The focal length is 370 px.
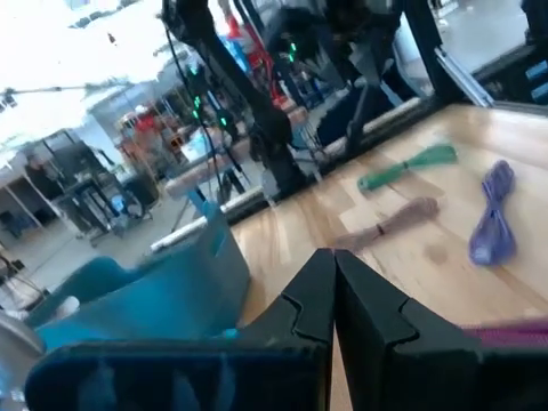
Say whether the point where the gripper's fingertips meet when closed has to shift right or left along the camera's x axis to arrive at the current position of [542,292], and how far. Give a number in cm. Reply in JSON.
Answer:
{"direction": "right", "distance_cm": 18.5}

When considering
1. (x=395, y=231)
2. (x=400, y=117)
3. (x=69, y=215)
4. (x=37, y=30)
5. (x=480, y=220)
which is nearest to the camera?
(x=480, y=220)

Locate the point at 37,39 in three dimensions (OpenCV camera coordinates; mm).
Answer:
(-2778, -1956, 4551)

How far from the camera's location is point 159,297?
398 mm

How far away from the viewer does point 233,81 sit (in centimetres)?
69.4

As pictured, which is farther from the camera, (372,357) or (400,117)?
(400,117)

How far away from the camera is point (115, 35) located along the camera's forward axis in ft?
15.33

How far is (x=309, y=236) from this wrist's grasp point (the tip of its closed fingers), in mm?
449

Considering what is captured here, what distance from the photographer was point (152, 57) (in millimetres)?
4802

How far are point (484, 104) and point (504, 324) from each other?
50.9cm

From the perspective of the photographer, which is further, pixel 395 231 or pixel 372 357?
pixel 395 231

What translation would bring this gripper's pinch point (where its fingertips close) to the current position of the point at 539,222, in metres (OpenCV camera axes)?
(0.230, -0.005, 0.218)

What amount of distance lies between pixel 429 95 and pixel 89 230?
5216mm

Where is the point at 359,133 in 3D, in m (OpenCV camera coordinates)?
(0.174, -0.147, 0.744)

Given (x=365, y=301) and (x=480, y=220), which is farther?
(x=480, y=220)

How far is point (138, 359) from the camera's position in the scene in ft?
0.12

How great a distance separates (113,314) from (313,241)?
0.27m

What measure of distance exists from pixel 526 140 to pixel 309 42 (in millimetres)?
310

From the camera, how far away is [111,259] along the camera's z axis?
618 millimetres

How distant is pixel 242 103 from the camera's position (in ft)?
2.33

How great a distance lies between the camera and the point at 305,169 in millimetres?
771

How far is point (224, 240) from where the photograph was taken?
1.590 feet

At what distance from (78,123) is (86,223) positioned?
1.29 metres

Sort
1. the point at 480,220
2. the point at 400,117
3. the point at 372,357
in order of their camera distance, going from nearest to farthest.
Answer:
the point at 372,357, the point at 480,220, the point at 400,117

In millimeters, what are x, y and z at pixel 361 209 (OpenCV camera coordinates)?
(131, 6, 546)

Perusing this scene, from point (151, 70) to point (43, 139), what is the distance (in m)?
1.58

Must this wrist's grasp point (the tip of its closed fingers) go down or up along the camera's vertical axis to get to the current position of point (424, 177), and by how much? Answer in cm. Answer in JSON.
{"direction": "up", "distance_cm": 6.1}
